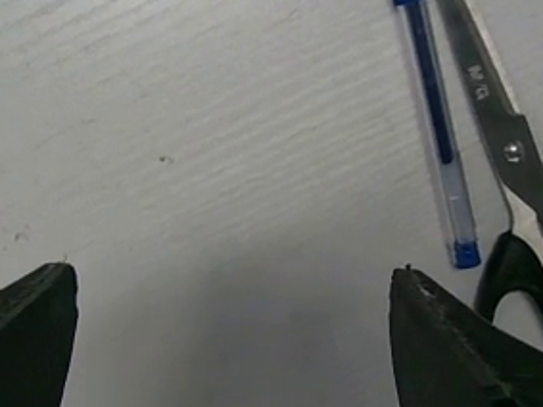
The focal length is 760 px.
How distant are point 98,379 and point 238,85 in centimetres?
10.8

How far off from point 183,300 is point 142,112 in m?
0.062

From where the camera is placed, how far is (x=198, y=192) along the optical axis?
0.782 ft

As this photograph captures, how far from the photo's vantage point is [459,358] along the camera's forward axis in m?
0.097

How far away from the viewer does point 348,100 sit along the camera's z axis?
0.233 metres

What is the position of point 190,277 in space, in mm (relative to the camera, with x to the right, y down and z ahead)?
(-26, 24, 244)

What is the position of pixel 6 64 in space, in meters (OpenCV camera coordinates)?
(-0.082, -0.043, 0.230)

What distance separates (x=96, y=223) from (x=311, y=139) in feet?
0.241

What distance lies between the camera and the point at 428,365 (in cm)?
9.3

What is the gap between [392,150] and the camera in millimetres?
236

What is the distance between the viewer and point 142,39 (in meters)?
0.229

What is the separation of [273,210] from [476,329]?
138 mm

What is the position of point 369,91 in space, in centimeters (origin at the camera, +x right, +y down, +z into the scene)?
(3.0, -3.5, 23.3)

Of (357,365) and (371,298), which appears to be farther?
(357,365)

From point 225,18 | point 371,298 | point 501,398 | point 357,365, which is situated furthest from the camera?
point 357,365

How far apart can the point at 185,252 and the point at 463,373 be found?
0.516ft

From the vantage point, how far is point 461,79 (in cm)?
23.1

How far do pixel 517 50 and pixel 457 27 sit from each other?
0.067 feet

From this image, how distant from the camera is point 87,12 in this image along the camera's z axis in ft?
0.746

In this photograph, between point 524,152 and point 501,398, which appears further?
point 524,152

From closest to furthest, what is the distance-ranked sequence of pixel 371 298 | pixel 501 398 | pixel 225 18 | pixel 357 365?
1. pixel 501 398
2. pixel 371 298
3. pixel 225 18
4. pixel 357 365

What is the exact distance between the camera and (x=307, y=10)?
228mm

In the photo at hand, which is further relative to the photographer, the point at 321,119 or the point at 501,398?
the point at 321,119
